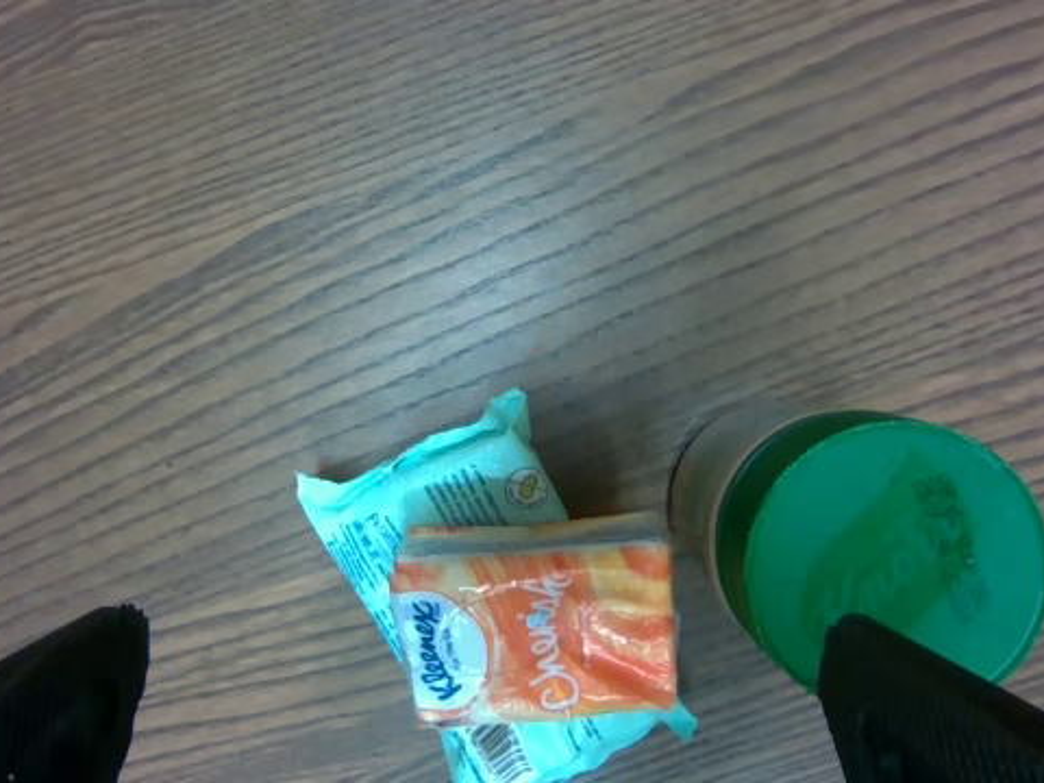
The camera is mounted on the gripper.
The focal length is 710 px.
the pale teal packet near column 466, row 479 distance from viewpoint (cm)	20.8
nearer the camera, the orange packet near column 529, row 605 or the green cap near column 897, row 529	green cap
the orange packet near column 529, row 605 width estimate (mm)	52
